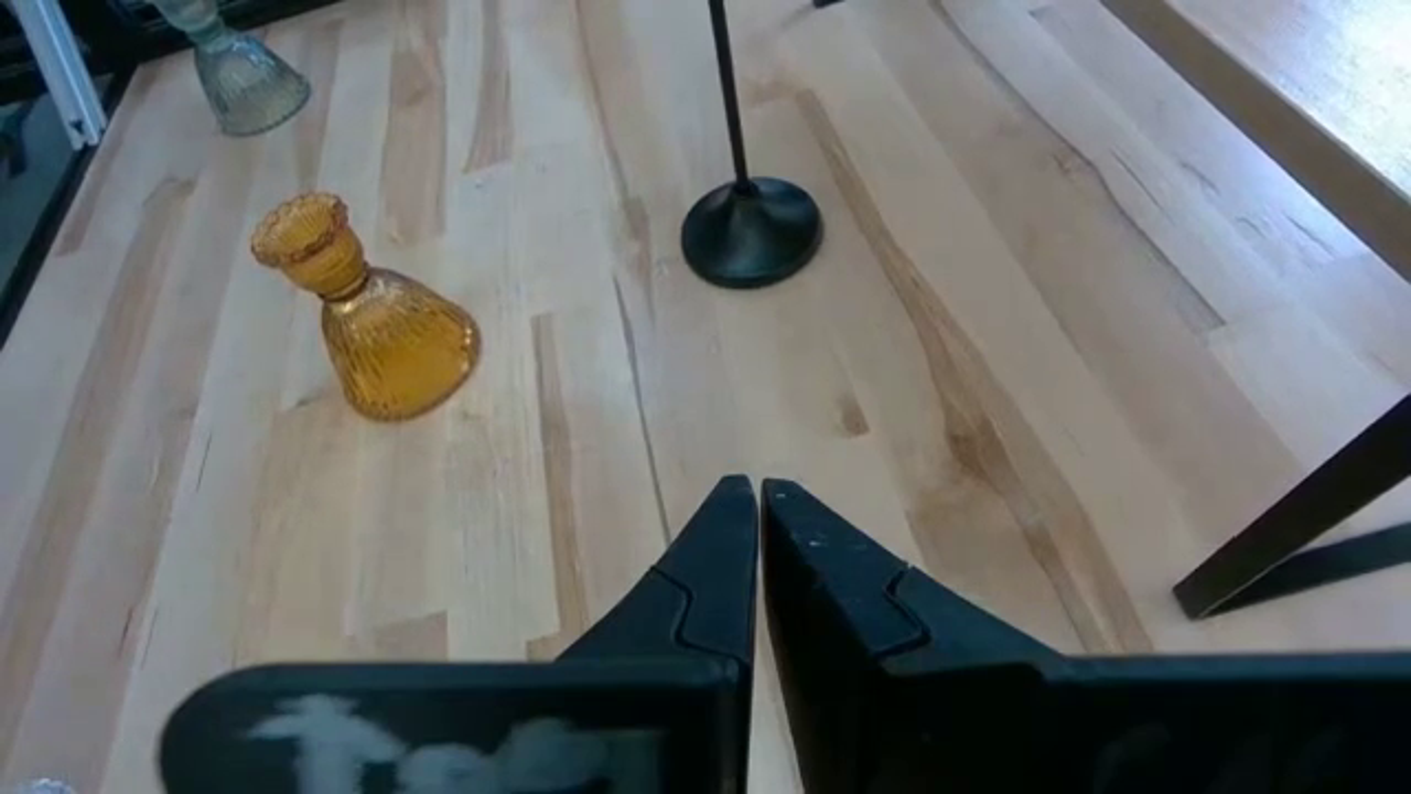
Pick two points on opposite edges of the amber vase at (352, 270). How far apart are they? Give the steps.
Real span ≈ 10.1 cm
Edge pixels: (304, 195), (438, 403)
Span in the image = √((438 - 304)² + (403 - 195)²) = 247 px
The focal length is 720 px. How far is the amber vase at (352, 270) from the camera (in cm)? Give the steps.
Depth = focal length · real span / span in the image = 720 · 10.1 / 247 = 29.4 cm
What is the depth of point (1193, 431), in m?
0.255
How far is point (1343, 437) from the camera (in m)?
0.245
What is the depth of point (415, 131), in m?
0.459
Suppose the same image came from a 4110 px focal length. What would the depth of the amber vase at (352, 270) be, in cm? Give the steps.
Depth = focal length · real span / span in the image = 4110 · 10.1 / 247 = 168.1 cm
